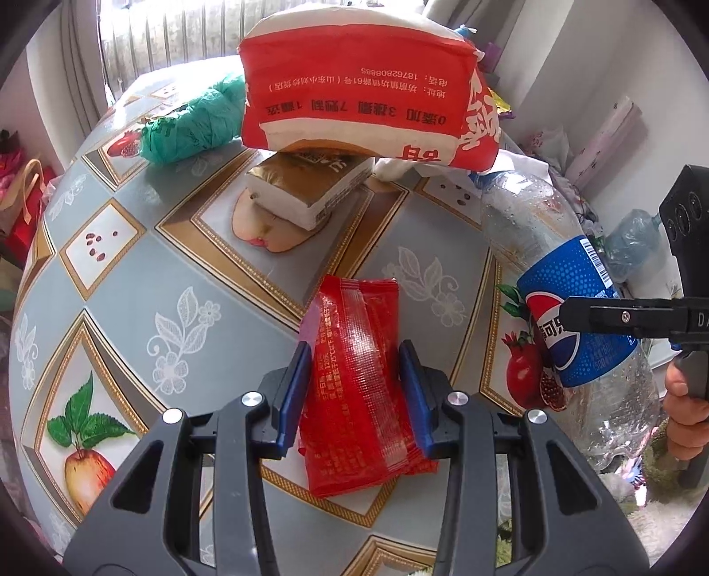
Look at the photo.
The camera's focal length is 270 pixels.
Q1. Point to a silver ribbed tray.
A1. This photo doesn't show any silver ribbed tray.

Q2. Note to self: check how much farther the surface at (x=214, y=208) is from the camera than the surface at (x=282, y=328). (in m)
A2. 0.028 m.

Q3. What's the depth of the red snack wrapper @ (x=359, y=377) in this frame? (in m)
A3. 0.103 m.

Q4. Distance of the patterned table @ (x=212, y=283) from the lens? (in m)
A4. 0.136 m.

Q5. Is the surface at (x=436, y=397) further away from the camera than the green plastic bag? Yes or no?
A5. No.

